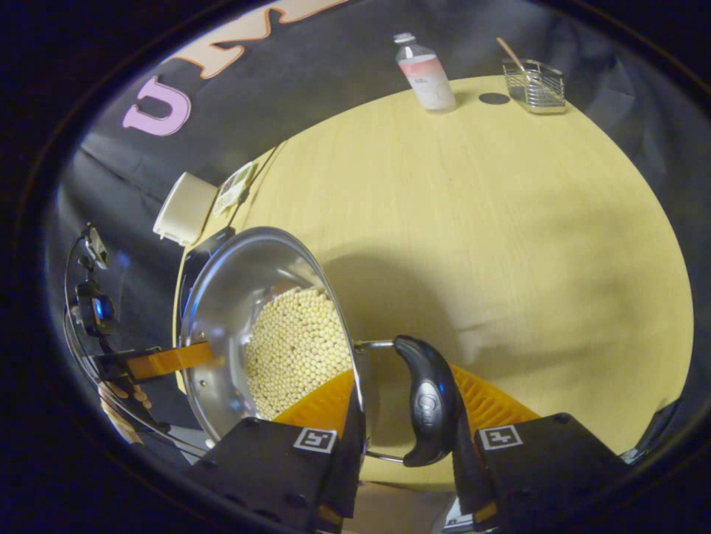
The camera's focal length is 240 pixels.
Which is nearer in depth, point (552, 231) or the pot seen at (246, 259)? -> point (552, 231)
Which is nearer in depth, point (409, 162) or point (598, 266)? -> point (598, 266)
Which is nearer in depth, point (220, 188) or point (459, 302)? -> point (459, 302)
